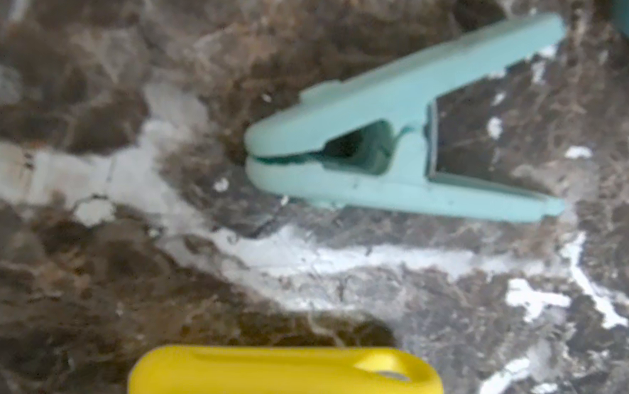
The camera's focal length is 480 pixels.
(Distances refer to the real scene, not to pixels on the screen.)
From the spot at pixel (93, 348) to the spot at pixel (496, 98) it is 9.0 centimetres.
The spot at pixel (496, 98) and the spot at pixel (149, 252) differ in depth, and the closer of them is the spot at pixel (149, 252).
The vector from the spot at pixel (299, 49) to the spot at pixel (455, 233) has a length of 4.9 centimetres.
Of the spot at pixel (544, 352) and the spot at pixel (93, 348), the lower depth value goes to the spot at pixel (93, 348).
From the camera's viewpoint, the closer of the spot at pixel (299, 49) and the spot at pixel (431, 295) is the spot at pixel (299, 49).
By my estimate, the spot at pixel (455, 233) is 10.4 centimetres from the camera.
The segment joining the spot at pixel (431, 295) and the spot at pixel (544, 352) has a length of 3.9 centimetres.
